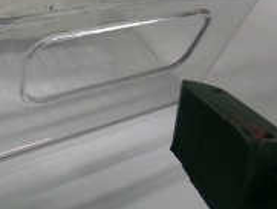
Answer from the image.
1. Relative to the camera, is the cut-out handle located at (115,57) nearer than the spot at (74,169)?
No.
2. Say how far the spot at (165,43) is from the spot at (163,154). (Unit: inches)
~3.4 inches
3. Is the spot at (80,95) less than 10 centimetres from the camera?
No.
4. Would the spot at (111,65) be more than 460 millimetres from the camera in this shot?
No.
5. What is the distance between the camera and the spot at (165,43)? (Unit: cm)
Its depth is about 23.4 centimetres.
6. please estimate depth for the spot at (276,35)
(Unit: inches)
Somewhere near 11.9 inches.
